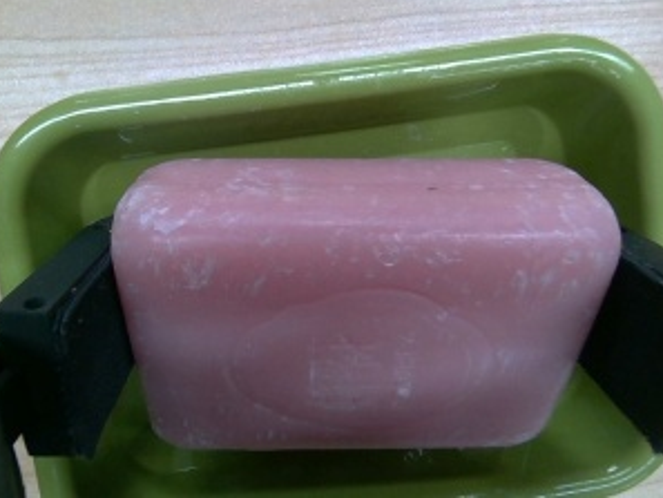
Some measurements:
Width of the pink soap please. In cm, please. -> 4.9 cm
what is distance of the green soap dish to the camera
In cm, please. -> 10.5 cm
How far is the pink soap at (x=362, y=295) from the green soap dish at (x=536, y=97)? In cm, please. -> 6.6 cm
